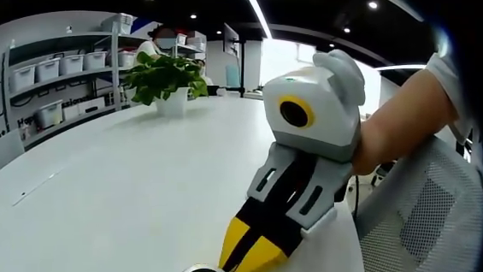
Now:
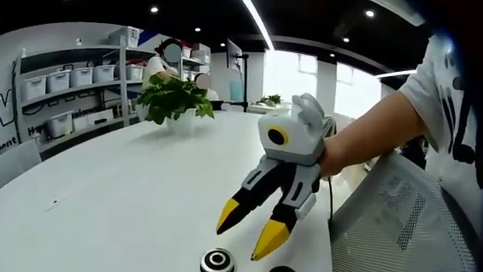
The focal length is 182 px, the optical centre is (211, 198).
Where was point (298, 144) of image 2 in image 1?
moved
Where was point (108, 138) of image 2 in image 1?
[94, 123]
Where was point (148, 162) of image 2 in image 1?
[130, 144]
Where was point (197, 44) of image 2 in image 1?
[193, 31]
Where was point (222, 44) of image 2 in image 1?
[219, 32]
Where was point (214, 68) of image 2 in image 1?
[209, 55]
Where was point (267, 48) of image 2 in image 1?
[264, 36]
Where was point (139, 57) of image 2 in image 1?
[133, 45]
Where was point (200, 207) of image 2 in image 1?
[188, 196]
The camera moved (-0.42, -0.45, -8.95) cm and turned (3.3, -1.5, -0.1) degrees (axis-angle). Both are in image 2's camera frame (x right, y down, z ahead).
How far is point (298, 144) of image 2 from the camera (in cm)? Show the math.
Same point in image 1: it moved, so can't triangulate
Depth by eye ≈ 18.1 cm
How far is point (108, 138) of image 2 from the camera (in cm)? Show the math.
Same point in image 1: (94, 123)
Lens distortion: too large to triangulate
Depth by eye ≈ 85.2 cm
